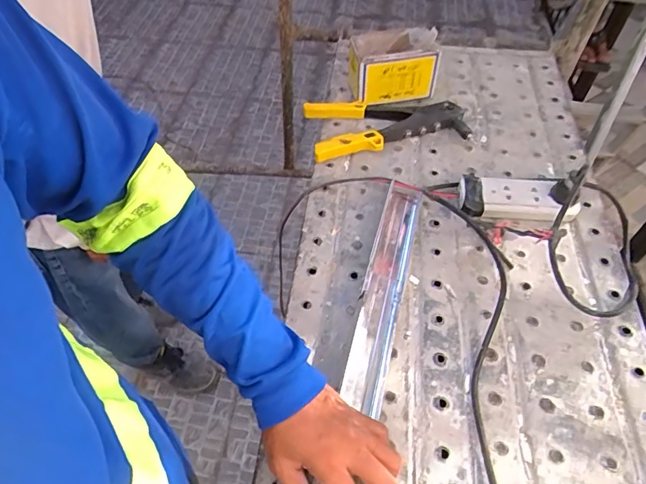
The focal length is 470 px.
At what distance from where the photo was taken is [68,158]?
0.961 feet

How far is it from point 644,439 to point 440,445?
8.02 inches

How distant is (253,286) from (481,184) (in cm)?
38.9

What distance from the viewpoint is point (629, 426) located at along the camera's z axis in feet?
1.603

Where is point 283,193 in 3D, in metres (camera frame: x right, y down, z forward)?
(-0.164, -0.200, 1.947)

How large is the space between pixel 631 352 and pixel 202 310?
0.473 meters

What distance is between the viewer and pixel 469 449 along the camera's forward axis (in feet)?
1.540

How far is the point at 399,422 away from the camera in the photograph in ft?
1.585

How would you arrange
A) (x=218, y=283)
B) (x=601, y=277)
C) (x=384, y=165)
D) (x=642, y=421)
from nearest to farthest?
(x=218, y=283) → (x=642, y=421) → (x=601, y=277) → (x=384, y=165)

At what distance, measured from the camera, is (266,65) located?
2.478m

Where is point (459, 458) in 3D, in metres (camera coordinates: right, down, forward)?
(0.132, 0.210, 0.463)

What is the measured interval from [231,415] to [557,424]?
1.033 meters

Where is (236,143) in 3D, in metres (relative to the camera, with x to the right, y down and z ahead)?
(-0.418, -0.474, 2.255)

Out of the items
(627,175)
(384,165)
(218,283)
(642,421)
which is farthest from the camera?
(627,175)

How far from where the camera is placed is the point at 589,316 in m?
0.560

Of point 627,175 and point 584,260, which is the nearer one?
point 584,260

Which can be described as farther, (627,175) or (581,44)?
(627,175)

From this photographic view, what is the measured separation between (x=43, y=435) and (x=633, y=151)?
8.324ft

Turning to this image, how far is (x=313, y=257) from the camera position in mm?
609

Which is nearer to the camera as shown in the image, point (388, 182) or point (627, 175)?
point (388, 182)

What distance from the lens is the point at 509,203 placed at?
0.652 metres

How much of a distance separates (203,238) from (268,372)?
0.126 m

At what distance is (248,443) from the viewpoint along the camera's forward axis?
4.247 ft
